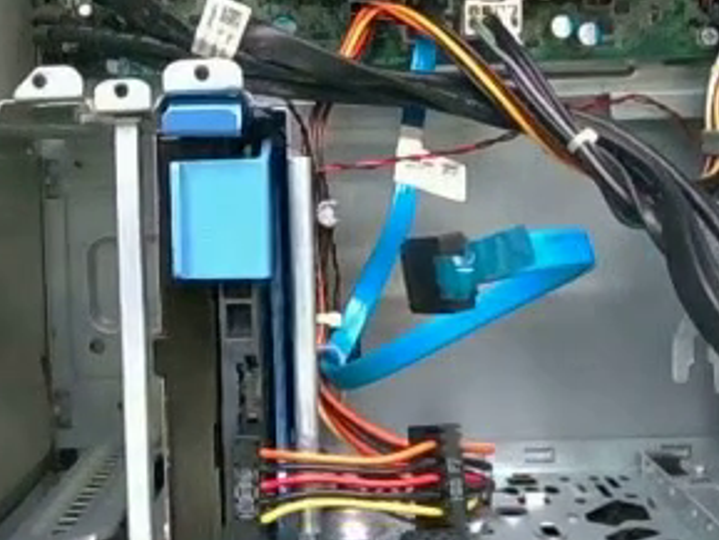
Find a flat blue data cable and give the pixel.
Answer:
[501, 267]

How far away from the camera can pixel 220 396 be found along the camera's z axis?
22.5cm

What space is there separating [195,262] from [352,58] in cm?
11.7

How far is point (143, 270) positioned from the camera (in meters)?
0.220

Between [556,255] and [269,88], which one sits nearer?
[556,255]

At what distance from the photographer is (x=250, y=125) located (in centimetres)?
22.0

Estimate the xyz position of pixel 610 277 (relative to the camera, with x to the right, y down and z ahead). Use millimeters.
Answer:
(93, 2, 379)

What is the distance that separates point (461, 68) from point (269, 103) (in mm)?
95

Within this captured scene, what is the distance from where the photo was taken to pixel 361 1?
324 millimetres

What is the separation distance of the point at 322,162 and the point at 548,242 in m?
0.076

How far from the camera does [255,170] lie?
214 millimetres

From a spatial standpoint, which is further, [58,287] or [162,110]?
[58,287]

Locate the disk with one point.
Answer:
(217, 334)

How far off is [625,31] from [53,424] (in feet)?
0.823

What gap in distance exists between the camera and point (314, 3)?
34.5cm

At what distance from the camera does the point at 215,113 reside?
0.207 metres

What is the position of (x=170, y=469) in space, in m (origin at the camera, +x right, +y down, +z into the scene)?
(-0.043, 0.045, 0.224)

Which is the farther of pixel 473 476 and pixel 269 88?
pixel 269 88

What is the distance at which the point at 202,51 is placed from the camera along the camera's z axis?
28.5cm
